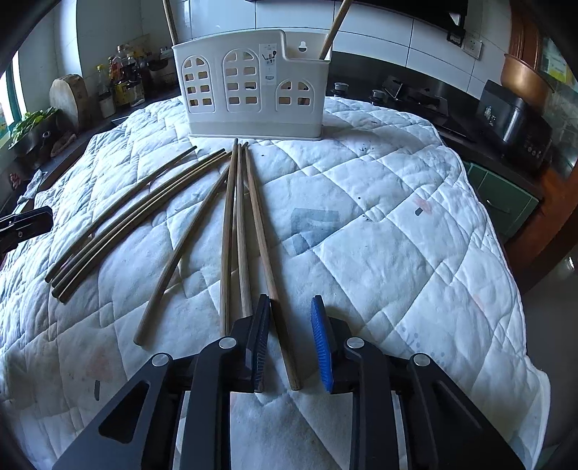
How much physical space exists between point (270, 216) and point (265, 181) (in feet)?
0.15

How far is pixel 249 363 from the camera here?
0.231 feet

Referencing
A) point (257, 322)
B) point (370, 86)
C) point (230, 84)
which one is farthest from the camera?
point (370, 86)

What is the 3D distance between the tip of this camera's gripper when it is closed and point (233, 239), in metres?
0.07

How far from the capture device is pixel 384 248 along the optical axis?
0.518ft

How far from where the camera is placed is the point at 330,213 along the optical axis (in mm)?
178

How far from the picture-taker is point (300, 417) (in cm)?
9.1

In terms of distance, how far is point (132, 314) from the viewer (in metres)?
0.12

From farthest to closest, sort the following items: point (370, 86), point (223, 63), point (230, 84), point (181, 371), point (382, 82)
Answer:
point (382, 82) → point (370, 86) → point (230, 84) → point (223, 63) → point (181, 371)

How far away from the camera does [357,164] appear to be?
22.7 centimetres

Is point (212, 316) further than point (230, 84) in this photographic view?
No

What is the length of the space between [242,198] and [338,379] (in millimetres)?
155

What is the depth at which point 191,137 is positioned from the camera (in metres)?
0.27

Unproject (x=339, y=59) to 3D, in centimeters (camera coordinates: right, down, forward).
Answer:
(21.2, -77.3, 66.0)

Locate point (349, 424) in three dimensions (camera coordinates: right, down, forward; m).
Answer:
(0.033, 0.095, 0.087)

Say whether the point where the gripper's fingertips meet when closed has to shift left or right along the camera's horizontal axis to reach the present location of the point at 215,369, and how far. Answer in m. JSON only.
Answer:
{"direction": "left", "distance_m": 0.025}

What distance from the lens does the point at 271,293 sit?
0.437 feet

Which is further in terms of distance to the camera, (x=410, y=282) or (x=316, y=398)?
(x=410, y=282)

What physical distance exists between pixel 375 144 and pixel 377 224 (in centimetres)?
15.4

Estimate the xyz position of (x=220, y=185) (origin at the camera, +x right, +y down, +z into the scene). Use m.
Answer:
(-0.063, -0.056, 0.195)

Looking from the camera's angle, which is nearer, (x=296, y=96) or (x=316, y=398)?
(x=316, y=398)

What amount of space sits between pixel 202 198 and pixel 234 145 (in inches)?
3.36

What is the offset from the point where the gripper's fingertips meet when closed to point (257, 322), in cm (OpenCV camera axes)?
(-1.5, -0.2, -3.4)

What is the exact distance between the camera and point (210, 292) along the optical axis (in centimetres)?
13.5

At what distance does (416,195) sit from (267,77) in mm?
206

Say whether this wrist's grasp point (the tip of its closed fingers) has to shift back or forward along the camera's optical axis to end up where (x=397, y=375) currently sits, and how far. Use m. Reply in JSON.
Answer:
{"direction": "back", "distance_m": 0.065}

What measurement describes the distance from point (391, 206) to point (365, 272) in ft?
0.26
